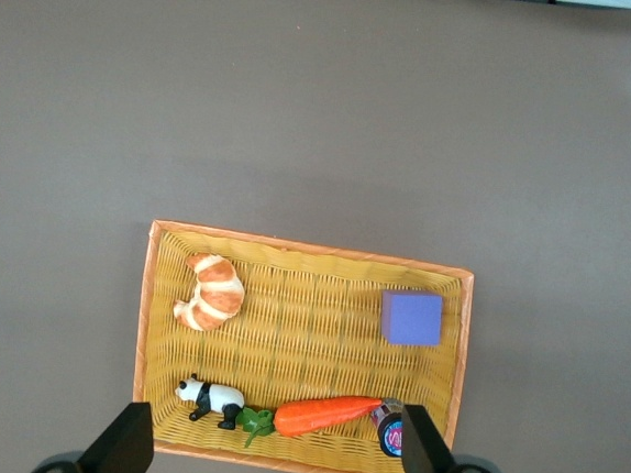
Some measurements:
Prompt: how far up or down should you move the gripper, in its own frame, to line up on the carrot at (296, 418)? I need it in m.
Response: Down: 0.163 metres.

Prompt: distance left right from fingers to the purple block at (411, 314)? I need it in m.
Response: Right: 0.139 metres.

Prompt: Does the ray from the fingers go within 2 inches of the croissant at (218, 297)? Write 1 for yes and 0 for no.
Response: 0

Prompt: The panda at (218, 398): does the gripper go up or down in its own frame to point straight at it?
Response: Down.

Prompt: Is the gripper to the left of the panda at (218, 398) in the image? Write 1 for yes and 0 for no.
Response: 0

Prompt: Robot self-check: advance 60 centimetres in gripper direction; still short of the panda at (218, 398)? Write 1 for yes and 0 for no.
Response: 0

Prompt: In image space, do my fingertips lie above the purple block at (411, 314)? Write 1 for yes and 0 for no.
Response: 0.

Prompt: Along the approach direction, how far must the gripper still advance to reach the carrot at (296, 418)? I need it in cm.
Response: 37.0 centimetres.

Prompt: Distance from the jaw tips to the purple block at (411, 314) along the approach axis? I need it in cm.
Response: 34.4 centimetres.

